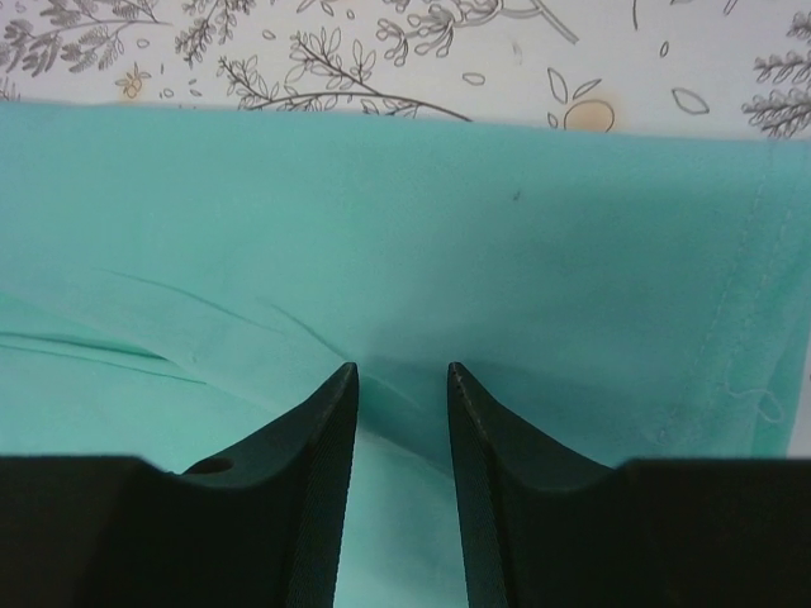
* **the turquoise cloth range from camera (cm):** 18.8
